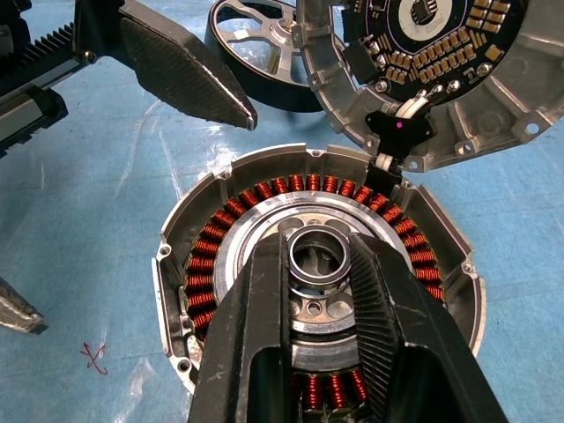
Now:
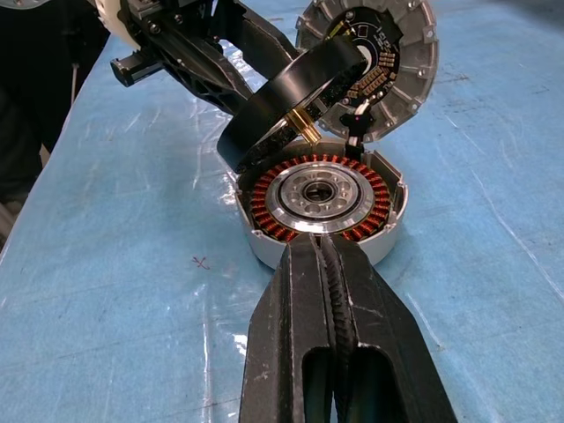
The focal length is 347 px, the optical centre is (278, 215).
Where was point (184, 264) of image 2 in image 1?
[65, 359]
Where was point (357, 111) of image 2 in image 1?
[401, 111]
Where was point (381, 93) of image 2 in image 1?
[456, 85]
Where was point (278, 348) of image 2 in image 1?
on the gripper
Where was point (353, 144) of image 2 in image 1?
[384, 166]
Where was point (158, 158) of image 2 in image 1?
[71, 136]
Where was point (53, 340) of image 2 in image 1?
out of view
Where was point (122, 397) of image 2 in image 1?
out of view
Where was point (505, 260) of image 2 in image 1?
out of view
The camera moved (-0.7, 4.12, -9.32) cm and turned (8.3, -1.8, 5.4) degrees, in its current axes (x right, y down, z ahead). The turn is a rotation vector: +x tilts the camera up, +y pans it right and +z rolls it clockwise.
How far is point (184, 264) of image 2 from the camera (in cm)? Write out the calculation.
Same point in image 1: (65, 359)
Lens distortion: small
Without the rotation = (65, 359) rotated by (-8.3, 1.8, -5.4) degrees = (81, 439)
Parallax in y = 439 - 264 = 175 px
Pixels from centre = 439 - 215 = 224 px
Depth = (focal length × move down - pixels from centre × move ahead) / parallax = (347 × 4.12 - 224 × (-9.32)) / 175 = (1429.64 - (-2087.68)) / 175 = 3517.32 / 175 = 20.1 cm
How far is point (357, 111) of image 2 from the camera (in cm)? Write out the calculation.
Same point in image 1: (401, 111)
Lens distortion: small
Without the rotation = (401, 111) rotated by (-8.3, 1.8, -5.4) degrees = (401, 152)
Parallax in x = 401 - 357 = 44 px
Pixels from centre = 401 - 278 = 123 px
Depth = (focal length × move right - pixels from centre × move ahead) / parallax = (347 × (-0.7) - 123 × (-9.32)) / 44 = (-242.9 - (-1146.36)) / 44 = 903.46 / 44 = 20.5 cm
